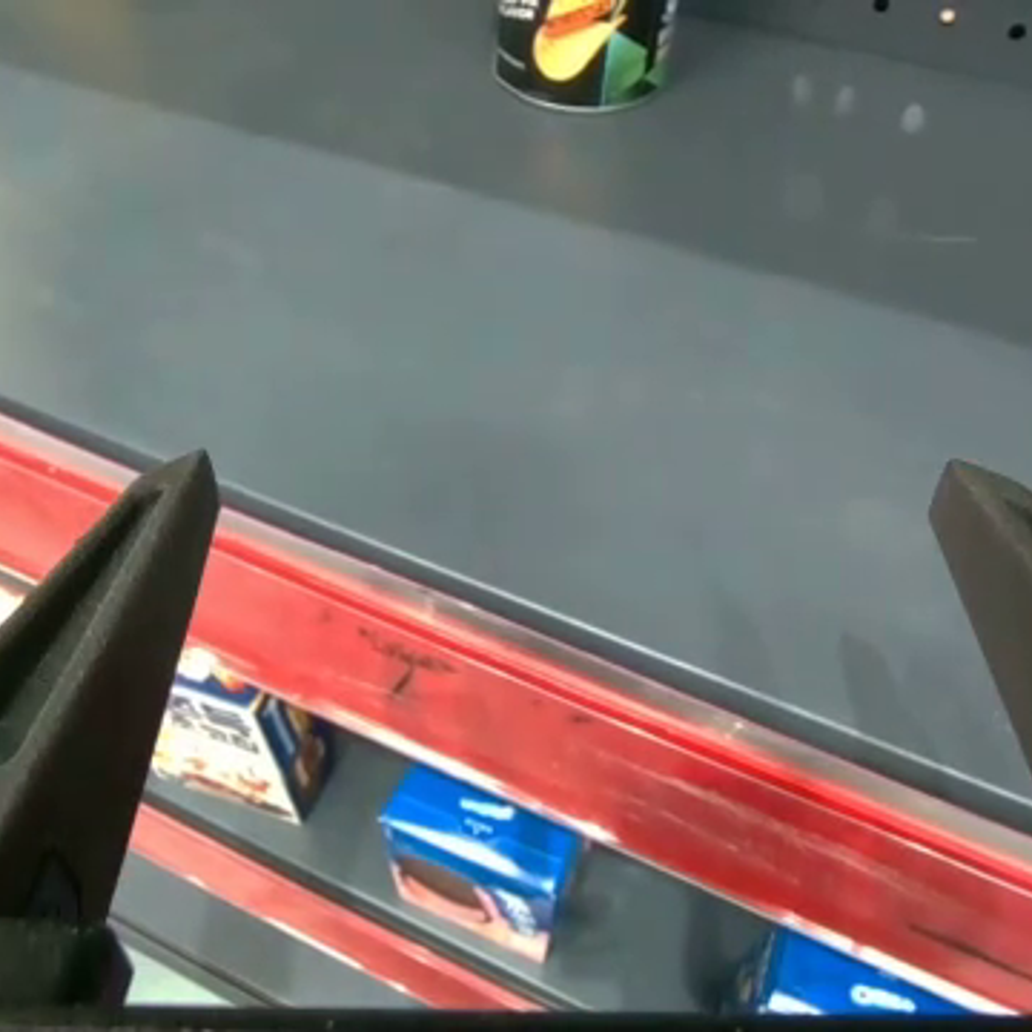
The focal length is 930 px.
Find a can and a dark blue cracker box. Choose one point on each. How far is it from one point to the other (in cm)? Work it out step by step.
Can: at (580, 55), depth ~ 32.8 cm
Dark blue cracker box: at (483, 858), depth ~ 42.6 cm
Difference across the image ~ 32.2 cm
Depth difference = 42.6 - 32.8 = 9.8 cm
Straight-line distance = sqrt(difference across the image**2 + depth difference**2) = sqrt(32.2**2 + 9.8**2) = 33.7 cm
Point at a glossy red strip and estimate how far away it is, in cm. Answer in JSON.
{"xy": [669, 786], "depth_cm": 21.7}
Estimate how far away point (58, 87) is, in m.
0.334
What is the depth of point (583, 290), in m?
0.281
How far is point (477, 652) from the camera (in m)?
0.221
